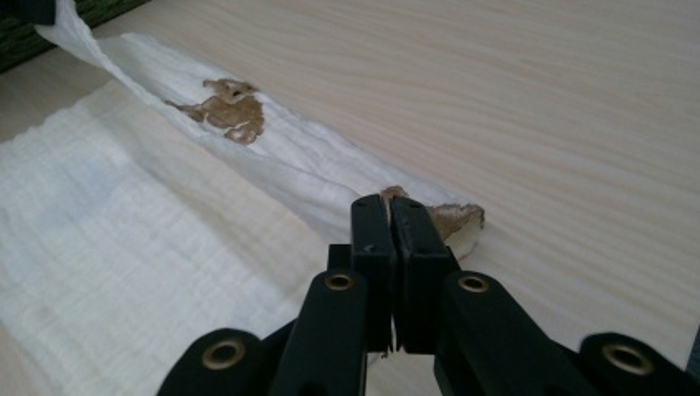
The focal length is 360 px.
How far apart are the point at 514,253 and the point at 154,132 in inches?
9.43

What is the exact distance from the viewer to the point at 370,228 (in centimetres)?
8.7

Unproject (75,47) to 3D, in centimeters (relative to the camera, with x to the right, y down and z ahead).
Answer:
(-18.4, -10.1, 23.8)

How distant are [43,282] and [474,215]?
219 mm

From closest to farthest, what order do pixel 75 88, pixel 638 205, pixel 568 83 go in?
1. pixel 638 205
2. pixel 568 83
3. pixel 75 88

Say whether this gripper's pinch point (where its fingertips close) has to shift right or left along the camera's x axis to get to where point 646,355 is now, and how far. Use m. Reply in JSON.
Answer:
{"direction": "right", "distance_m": 0.036}

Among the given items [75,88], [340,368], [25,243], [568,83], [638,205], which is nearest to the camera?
[340,368]

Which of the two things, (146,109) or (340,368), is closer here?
(340,368)

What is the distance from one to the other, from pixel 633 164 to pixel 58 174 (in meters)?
0.35

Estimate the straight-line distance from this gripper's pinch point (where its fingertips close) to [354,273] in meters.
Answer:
0.04

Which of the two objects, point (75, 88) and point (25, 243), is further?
point (75, 88)

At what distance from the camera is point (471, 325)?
5.8 cm

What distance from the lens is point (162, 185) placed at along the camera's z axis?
0.22m

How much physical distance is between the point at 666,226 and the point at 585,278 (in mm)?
50

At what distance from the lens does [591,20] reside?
272mm

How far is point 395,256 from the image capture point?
0.08 m

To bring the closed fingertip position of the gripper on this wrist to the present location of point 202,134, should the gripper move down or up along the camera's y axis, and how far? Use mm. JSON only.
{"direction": "up", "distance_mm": 42}

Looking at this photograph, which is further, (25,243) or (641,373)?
(25,243)

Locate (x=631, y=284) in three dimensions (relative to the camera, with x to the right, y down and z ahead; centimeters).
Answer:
(12.1, 3.7, 15.3)

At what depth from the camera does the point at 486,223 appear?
0.18 metres

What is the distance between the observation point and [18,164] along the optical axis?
24.7cm

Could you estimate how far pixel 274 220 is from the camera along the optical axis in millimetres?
194

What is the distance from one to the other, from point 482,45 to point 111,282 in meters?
0.29

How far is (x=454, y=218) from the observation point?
144 millimetres

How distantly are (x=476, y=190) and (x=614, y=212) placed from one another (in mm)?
66

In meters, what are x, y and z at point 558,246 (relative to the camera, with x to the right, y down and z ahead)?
(0.098, 0.023, 0.167)

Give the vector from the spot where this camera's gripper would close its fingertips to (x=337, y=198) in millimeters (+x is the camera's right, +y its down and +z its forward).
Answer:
(-14, -6, 53)
